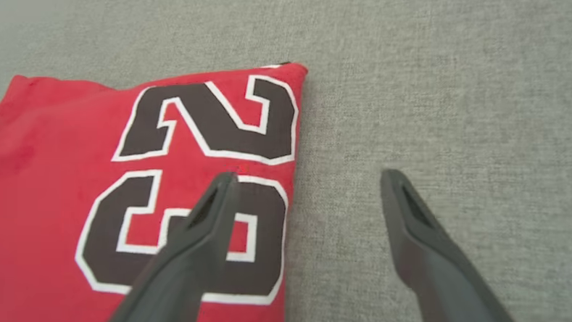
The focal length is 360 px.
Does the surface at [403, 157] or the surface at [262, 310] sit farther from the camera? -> the surface at [403, 157]
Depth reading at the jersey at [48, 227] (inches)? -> approx. 5.8 inches
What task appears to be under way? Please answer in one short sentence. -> The gripper appears to be handling or folding a red garment.
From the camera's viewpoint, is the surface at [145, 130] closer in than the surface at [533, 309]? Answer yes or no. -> no
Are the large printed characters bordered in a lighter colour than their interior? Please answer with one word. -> Yes
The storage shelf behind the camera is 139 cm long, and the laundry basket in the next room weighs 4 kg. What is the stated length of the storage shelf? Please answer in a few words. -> 139 cm
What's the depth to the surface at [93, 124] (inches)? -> approx. 6.5 inches
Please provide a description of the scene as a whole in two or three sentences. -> A piece of red fabric with large black digits outlined in white lies on a grey, textured surface. Two dark, blurred gripper fingers extend into the view from the bottom edge. The right side of the surface is otherwise empty.
